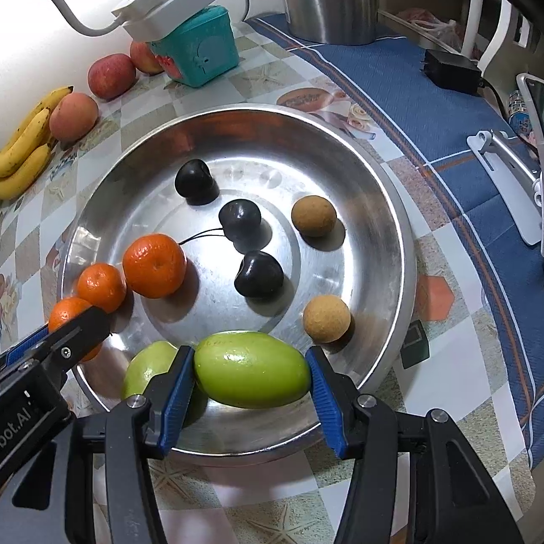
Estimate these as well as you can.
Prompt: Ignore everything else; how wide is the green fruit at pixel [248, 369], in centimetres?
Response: 3.4

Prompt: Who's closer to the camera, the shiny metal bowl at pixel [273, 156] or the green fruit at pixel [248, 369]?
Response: green fruit

